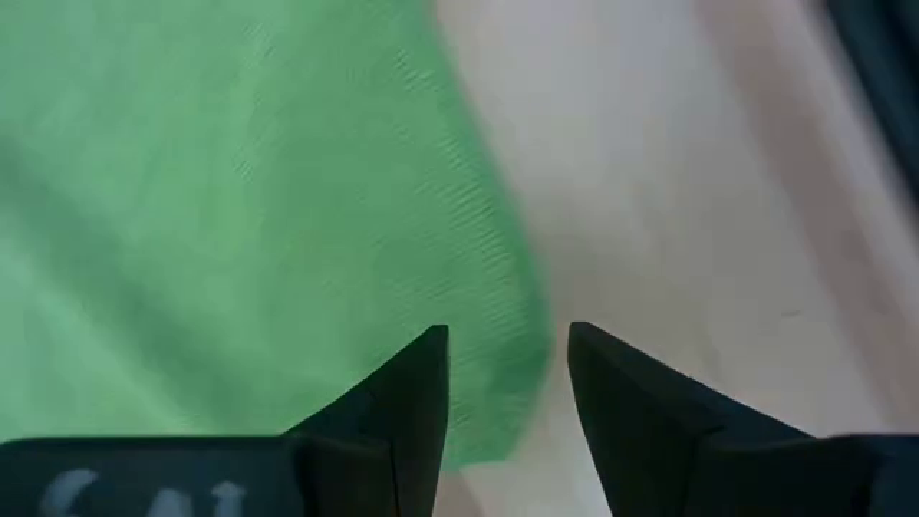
horizontal and vertical end effector correction for the lime green towel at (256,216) (centimeters):
left by 6.9, up by 2.3
gripper approach offset of the lime green towel (centimeters):
3.1
